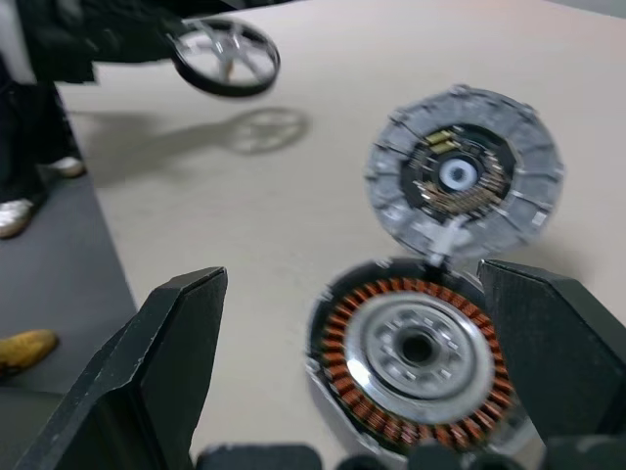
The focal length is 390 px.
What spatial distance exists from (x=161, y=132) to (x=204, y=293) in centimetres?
28.5

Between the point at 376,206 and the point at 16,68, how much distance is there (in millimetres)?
250

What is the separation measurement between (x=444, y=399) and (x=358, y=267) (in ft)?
0.216

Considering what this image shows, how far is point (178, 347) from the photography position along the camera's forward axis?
0.070m

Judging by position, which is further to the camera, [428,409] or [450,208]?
[450,208]

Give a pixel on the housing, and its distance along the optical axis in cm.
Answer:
[417,351], 15.7 cm

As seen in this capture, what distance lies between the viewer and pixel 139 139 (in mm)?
324

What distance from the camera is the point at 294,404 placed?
163 mm

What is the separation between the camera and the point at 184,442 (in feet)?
0.233

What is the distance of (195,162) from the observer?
299 millimetres

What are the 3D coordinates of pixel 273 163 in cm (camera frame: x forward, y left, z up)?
(29.6, 2.7, 5.5)

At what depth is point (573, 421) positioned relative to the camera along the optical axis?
2.66 inches

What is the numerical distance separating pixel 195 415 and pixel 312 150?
25.4 cm

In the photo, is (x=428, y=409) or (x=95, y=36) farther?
(x=95, y=36)

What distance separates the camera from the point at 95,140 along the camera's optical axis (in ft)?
1.058

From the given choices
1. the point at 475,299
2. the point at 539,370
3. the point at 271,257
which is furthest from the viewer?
the point at 271,257

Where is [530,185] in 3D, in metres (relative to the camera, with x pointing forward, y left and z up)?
(0.181, -0.104, 0.023)

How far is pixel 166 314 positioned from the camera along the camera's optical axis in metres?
0.069
